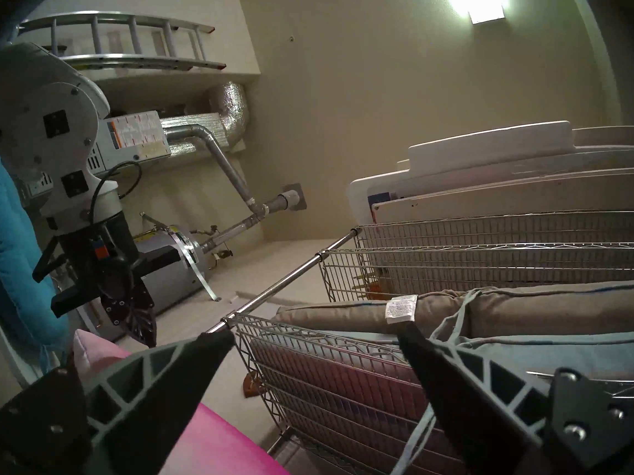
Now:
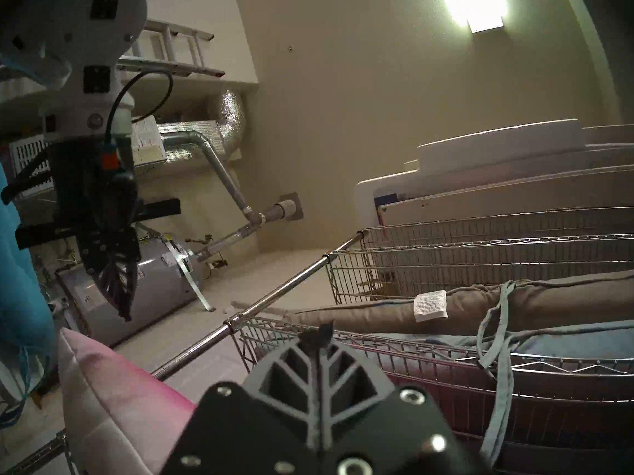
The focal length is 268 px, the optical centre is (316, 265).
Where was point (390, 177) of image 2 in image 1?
[382, 176]
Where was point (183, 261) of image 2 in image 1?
[189, 252]
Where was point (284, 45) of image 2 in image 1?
[285, 36]
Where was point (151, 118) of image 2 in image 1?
[155, 113]
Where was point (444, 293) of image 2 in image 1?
[414, 298]
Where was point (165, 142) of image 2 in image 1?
[168, 137]
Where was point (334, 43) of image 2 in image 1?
[335, 34]
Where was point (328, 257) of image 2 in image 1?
[320, 255]
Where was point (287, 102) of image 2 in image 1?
[289, 93]
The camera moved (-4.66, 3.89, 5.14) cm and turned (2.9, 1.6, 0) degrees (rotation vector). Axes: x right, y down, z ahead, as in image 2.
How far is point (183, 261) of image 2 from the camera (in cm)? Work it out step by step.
Same point in image 1: (189, 252)
Lens distortion: small
With the camera's turn undone = (189, 252) rotated by (-2.9, -1.6, 0) degrees = (180, 265)
Shift in y = 265 - 261 = 4 px, too small to triangulate
Depth by eye ≈ 211.1 cm
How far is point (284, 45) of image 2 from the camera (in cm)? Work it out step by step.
Same point in image 1: (285, 36)
Lens distortion: too large to triangulate
Depth by eye ≈ 217.5 cm
